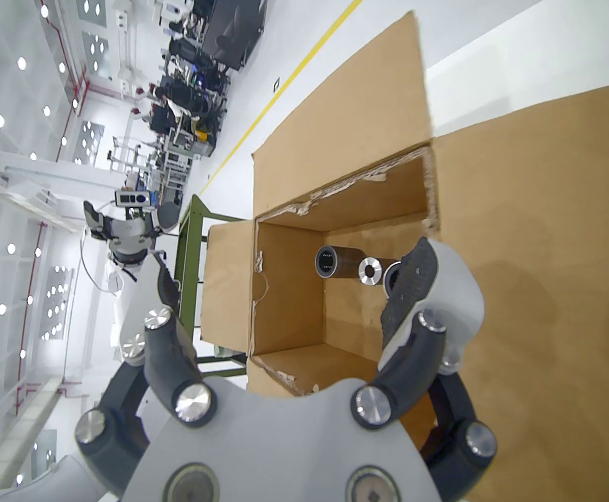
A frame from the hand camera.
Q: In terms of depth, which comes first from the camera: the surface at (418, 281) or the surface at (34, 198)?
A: Closer: the surface at (418, 281)
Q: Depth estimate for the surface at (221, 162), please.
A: 388.4 cm from the camera.
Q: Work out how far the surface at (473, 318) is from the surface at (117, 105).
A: Close to 817.0 cm.
